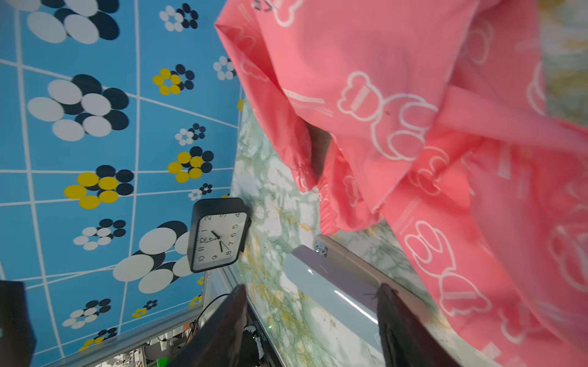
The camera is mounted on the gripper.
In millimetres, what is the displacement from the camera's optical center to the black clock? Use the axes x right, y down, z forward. (-166, 76, 390)
